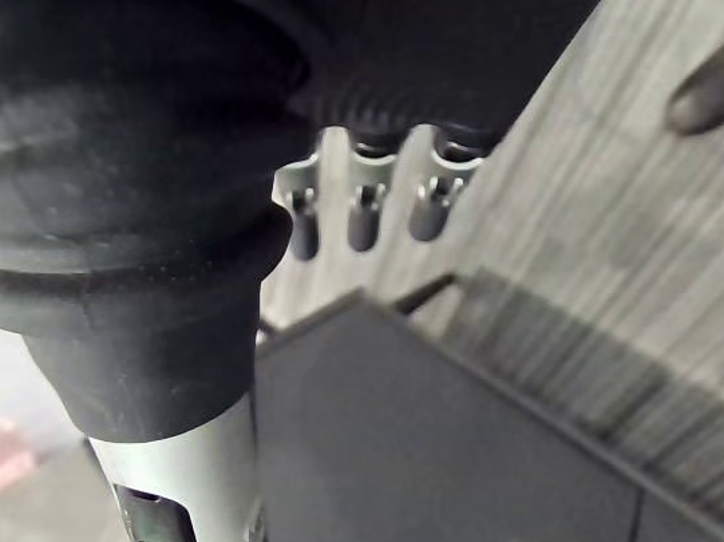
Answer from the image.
Between the surface at column 185, row 387 and the surface at column 471, row 149, the more distant from the lens is the surface at column 471, row 149.
Between the surface at column 252, row 502 and the surface at column 111, row 277, the more distant from the lens is the surface at column 252, row 502.
Between the surface at column 576, row 117 and the surface at column 303, row 382, the more distant from the lens is the surface at column 576, row 117.
Going straight from the surface at column 576, row 117 to the surface at column 471, row 149 covers 20in.
The distance from the camera to the surface at column 636, row 201 is 21in.
The distance from the surface at column 185, row 387 to the surface at column 303, row 382 is 14in.
